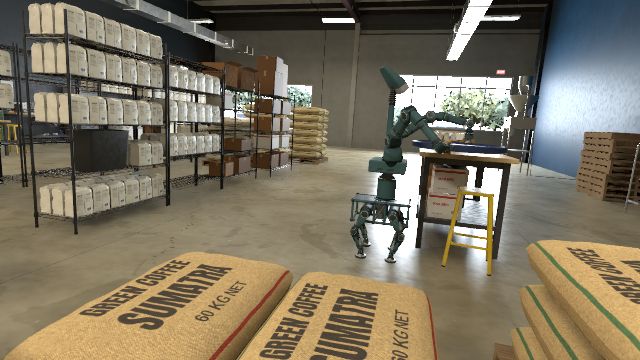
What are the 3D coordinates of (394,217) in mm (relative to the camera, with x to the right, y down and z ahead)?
(604, 304, 2891)

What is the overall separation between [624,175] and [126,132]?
26.629 feet

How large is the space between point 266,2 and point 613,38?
42.655ft

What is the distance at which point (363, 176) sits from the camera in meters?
7.963

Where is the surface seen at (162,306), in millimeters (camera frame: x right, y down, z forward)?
(-494, 397, 1119)

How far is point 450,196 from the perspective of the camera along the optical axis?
3320 millimetres

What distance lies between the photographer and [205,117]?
503.5cm

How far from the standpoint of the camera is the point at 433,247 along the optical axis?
345.2 centimetres

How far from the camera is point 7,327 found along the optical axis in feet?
5.948

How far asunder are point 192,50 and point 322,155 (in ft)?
35.152

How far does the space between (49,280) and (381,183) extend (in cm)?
247.9

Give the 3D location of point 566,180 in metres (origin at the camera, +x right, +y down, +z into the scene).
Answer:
(6.614, 0.013, 9.572)

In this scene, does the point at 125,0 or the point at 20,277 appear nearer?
the point at 20,277

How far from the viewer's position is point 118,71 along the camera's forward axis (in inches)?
138.34

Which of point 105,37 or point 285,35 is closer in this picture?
point 105,37

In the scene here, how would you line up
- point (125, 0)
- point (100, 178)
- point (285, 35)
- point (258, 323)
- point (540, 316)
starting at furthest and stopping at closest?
point (285, 35) > point (125, 0) > point (100, 178) > point (540, 316) > point (258, 323)

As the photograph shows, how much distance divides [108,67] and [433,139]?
10.033 ft

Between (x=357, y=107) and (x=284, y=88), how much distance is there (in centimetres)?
1020.2

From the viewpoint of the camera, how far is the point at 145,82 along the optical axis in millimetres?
3867

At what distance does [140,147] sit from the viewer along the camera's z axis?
3904 millimetres

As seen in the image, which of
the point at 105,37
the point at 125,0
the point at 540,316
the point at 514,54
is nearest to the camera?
the point at 540,316

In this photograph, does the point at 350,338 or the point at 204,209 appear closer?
the point at 350,338

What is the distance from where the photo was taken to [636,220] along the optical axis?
520.1cm
